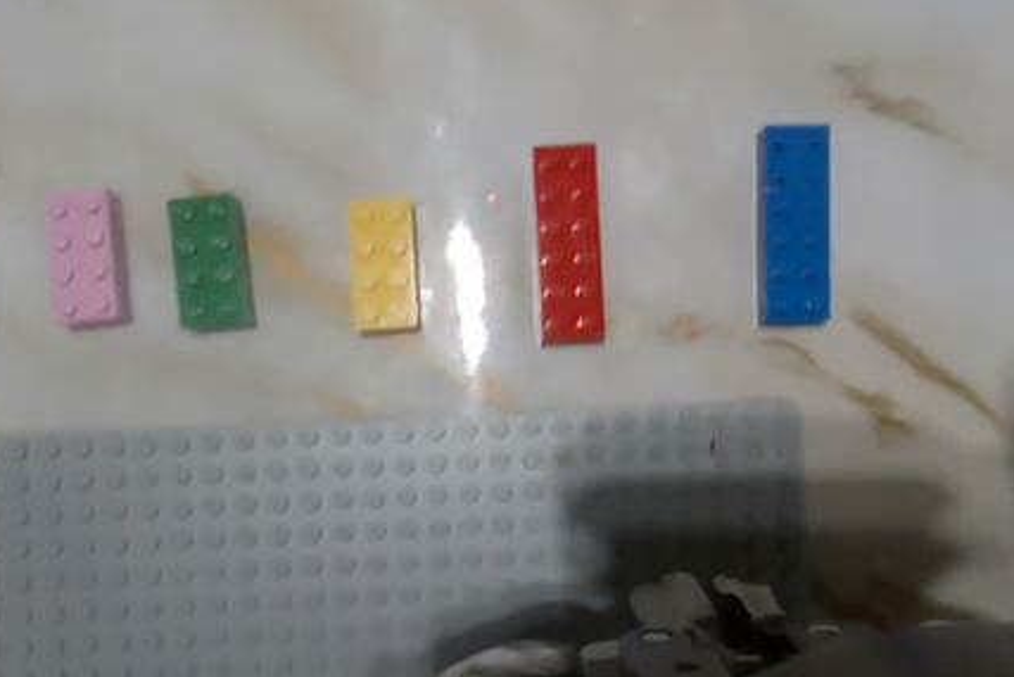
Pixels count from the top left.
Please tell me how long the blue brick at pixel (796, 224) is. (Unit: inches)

close to 1.9 in

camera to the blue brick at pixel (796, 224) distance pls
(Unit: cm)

Somewhere near 26.4 cm.

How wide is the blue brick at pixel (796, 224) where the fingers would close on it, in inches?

The blue brick at pixel (796, 224): about 0.7 in.

